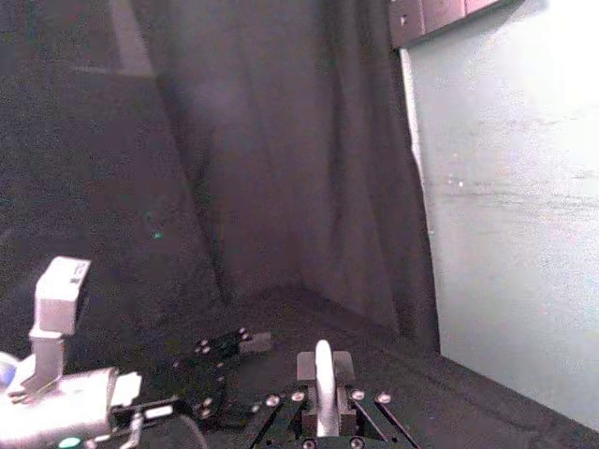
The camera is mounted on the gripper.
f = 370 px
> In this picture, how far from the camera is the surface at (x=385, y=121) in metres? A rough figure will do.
The camera is 0.79 metres from the surface at (x=385, y=121).
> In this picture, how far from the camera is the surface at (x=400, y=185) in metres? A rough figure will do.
The camera is 0.82 metres from the surface at (x=400, y=185).
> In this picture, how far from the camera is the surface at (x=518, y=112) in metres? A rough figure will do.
The camera is 0.62 metres from the surface at (x=518, y=112).
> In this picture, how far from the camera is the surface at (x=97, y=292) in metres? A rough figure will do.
The camera is 0.71 metres from the surface at (x=97, y=292).
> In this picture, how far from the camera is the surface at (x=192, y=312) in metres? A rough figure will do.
The camera is 0.80 metres from the surface at (x=192, y=312).
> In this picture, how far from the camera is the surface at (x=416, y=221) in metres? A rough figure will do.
The camera is 0.82 metres from the surface at (x=416, y=221).
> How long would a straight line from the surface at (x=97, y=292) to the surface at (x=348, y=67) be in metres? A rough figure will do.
Around 0.68 metres.
